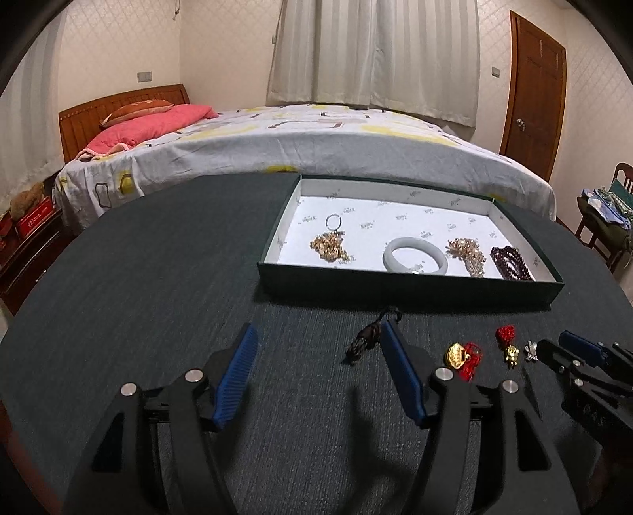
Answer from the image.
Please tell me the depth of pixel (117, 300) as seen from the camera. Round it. Estimated at 19 cm.
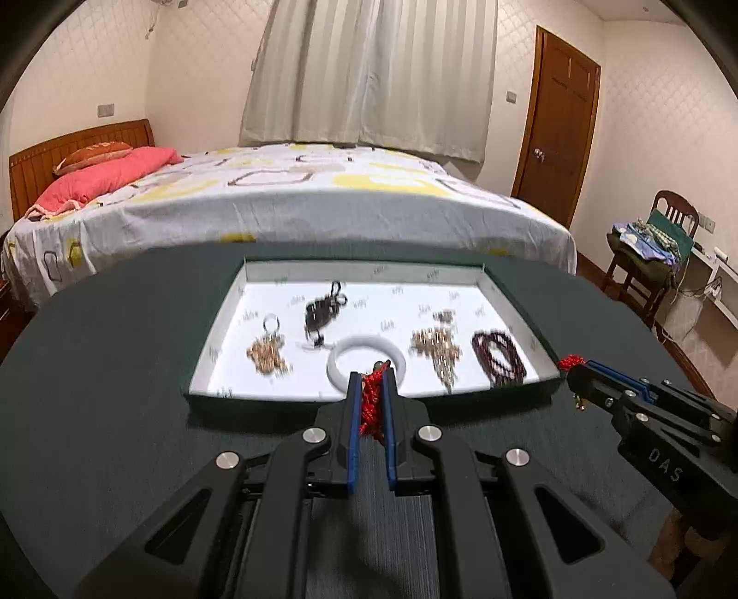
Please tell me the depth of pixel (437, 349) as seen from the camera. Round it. Estimated at 27 cm.
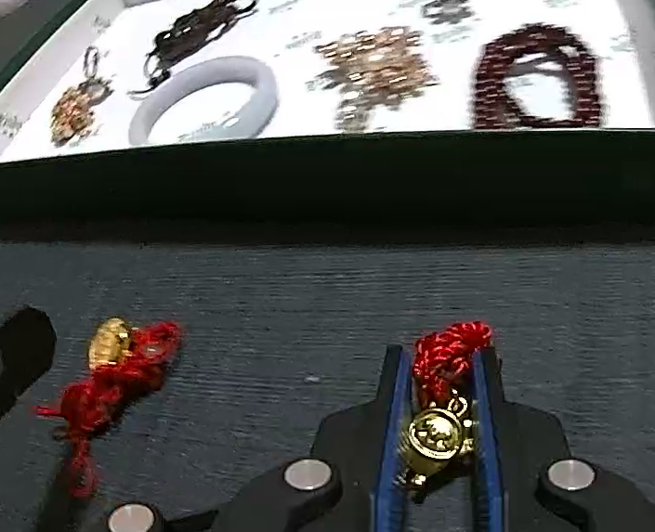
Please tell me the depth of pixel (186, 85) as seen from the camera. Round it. Estimated at 25 cm.
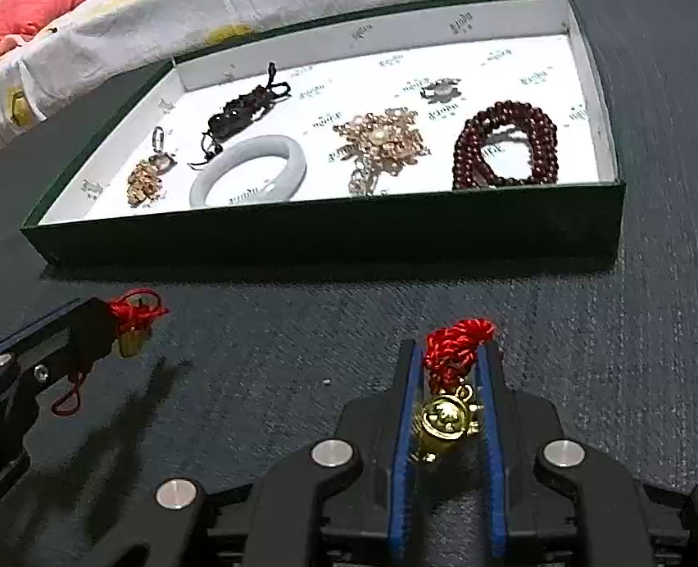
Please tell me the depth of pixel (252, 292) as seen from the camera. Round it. Estimated at 22 cm.
